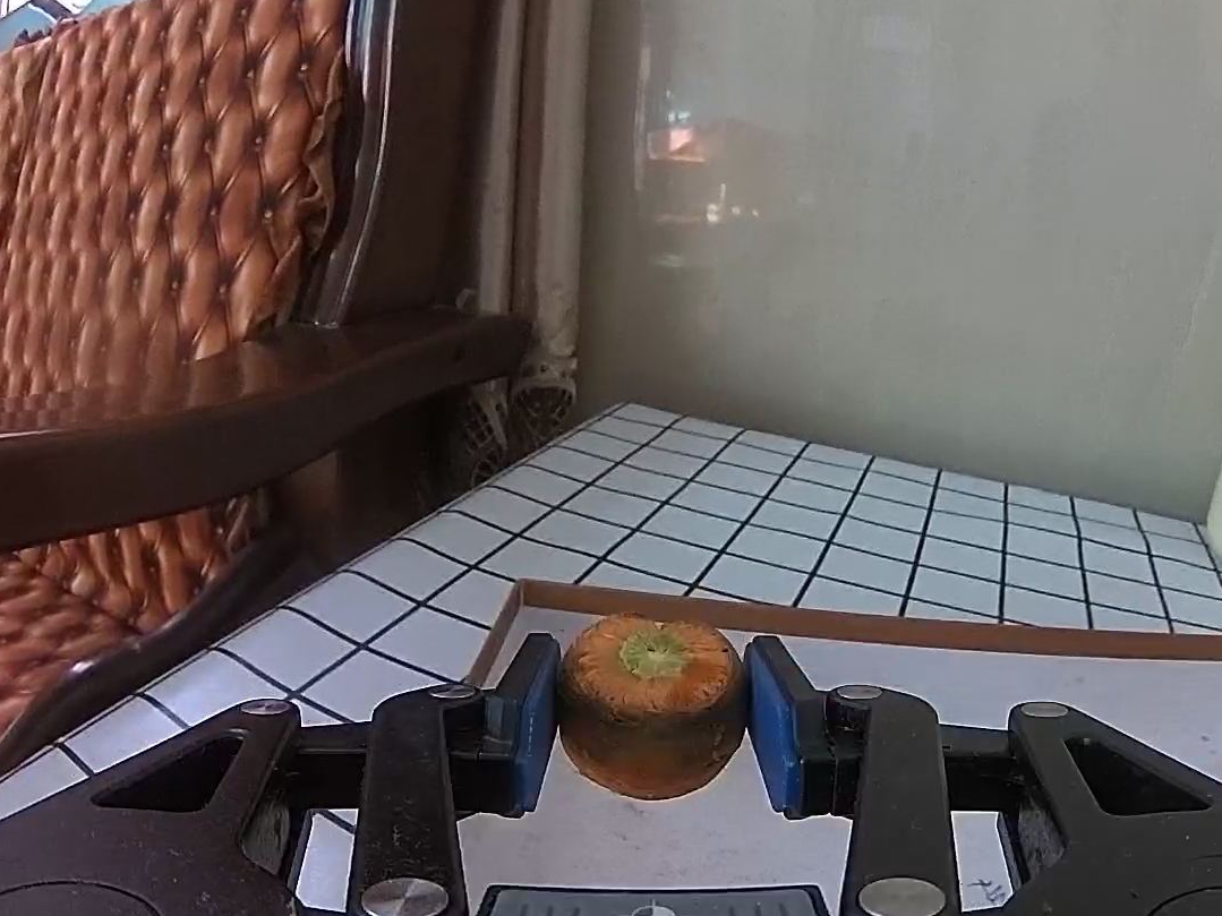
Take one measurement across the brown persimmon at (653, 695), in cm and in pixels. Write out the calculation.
True span ≈ 2.9 cm
Endpoints: (643, 798), (661, 621)
Span in pixels = √((661 − 643)² + (798 − 621)²) = 178 px
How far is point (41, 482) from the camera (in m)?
0.26
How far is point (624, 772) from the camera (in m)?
0.13
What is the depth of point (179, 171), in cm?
53.2
